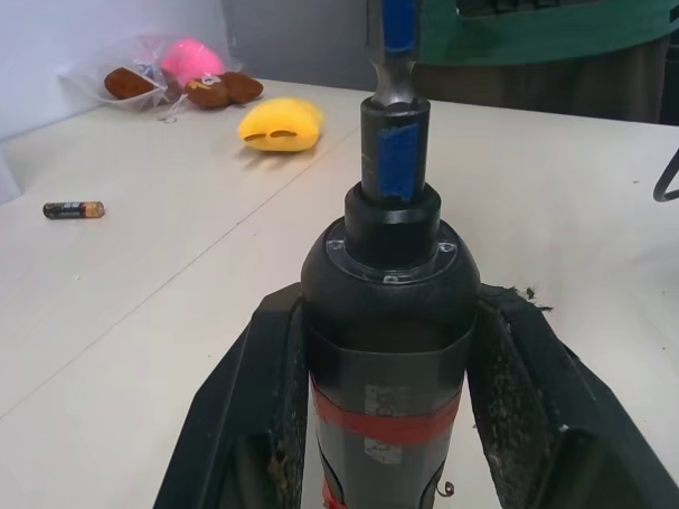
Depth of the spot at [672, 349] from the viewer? The depth is 26.1 cm.
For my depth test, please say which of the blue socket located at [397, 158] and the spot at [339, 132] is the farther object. My answer is the spot at [339, 132].
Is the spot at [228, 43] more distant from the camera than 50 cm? Yes.
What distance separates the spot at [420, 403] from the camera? About 8.1 cm.
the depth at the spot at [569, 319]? Roughly 28.4 cm from the viewpoint.
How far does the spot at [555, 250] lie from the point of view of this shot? 34.1 cm from the camera.
